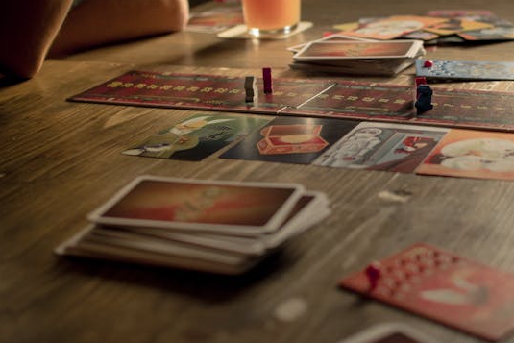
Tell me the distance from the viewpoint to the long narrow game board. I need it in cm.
roughly 94.2 cm
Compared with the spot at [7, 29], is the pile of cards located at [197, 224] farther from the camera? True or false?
false
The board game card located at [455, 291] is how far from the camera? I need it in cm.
roughly 66.2 cm
